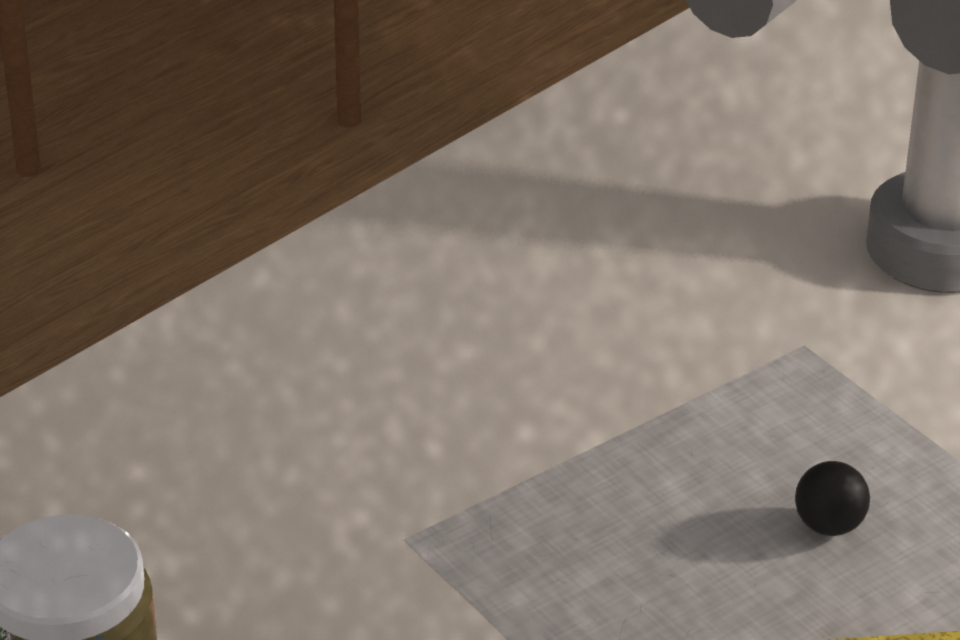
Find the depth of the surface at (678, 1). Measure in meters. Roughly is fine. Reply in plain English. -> Roughly 3.4 m.
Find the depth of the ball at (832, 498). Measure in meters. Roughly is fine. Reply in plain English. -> Roughly 1.4 m.
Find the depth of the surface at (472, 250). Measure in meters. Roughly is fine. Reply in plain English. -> Roughly 1.6 m.
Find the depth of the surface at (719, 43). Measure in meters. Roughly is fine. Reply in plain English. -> Roughly 1.8 m.
